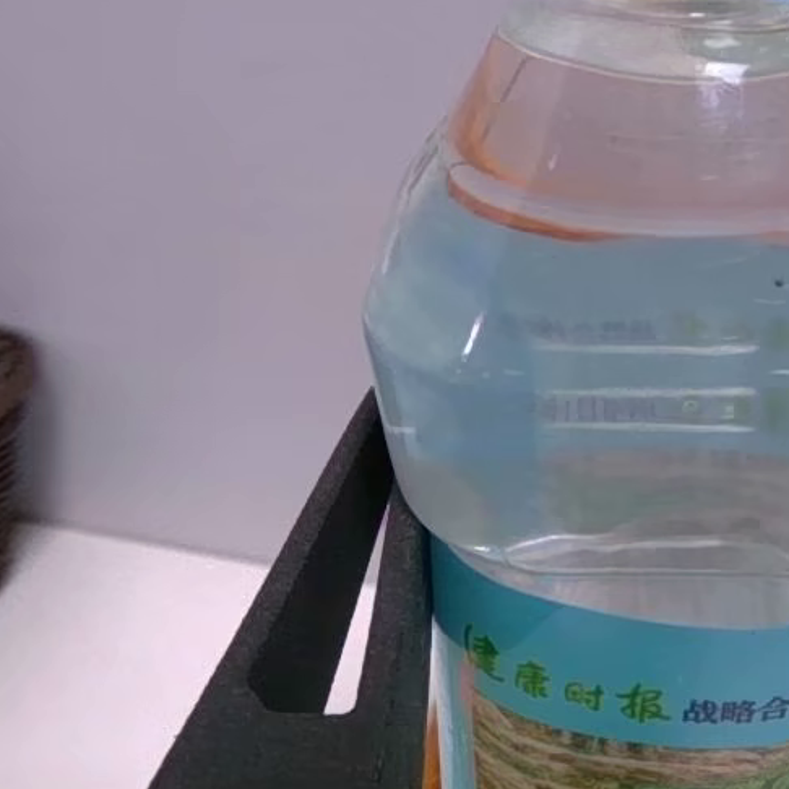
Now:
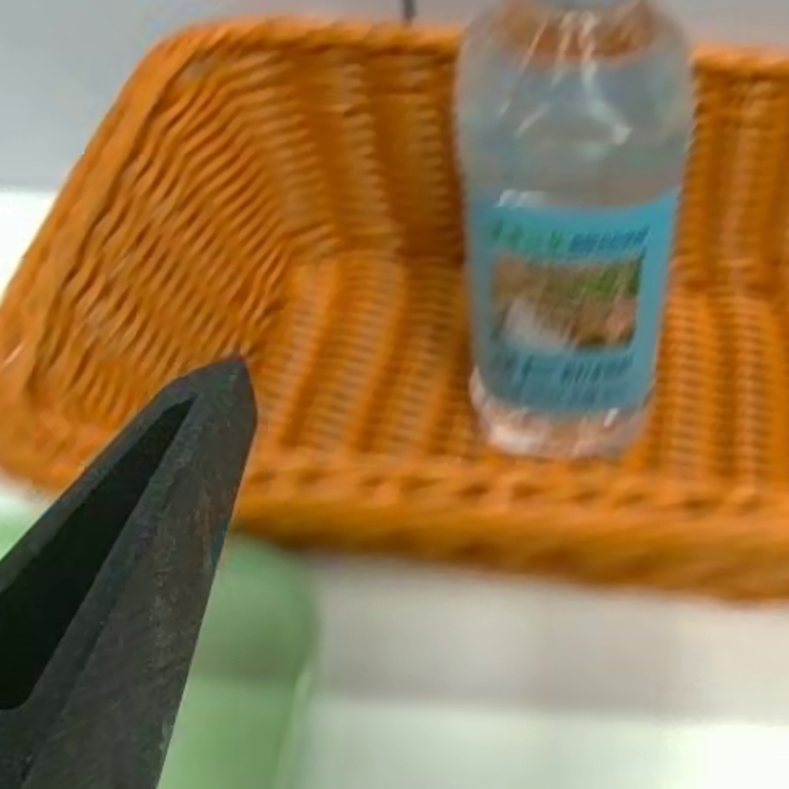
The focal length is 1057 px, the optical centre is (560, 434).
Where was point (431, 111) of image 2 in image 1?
hidden
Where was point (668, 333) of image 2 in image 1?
out of view
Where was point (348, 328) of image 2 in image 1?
hidden
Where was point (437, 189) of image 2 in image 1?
hidden
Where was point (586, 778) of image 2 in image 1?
out of view
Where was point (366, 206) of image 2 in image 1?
hidden
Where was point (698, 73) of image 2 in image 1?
out of view
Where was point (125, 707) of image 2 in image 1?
on the gripper
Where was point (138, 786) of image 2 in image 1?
on the gripper
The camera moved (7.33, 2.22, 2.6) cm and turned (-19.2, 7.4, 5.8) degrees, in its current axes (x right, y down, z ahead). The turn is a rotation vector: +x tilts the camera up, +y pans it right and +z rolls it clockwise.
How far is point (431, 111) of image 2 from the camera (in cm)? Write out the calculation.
Match in image 1: hidden, so can't triangulate
Depth by eye ~ 37.1 cm
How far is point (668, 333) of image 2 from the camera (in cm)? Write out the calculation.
Match in image 1: out of view, so can't triangulate
Depth by eye ~ 39.3 cm
